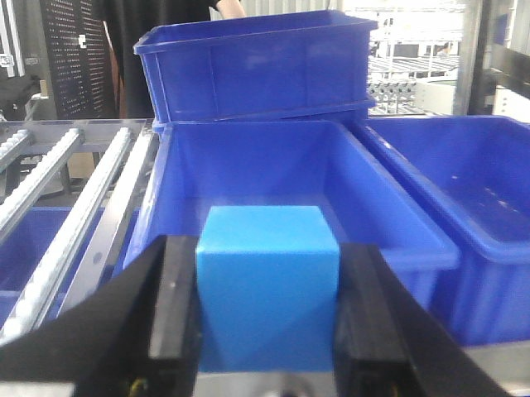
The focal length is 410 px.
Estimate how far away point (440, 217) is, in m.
0.505
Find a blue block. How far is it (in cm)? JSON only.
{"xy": [267, 260], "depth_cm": 9.6}
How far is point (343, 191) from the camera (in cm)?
74.0
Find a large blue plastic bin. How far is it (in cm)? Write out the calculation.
Location: (287, 65)
Endpoints: (147, 78), (367, 58)
Apparent span = √((367 − 147)² + (78 − 58)²) = 221 px
True span ≈ 41.3 cm
Distance = focal length × true span ÷ apparent span = 410 × 41.3 ÷ 221 = 76.6 cm
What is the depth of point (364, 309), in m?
0.086
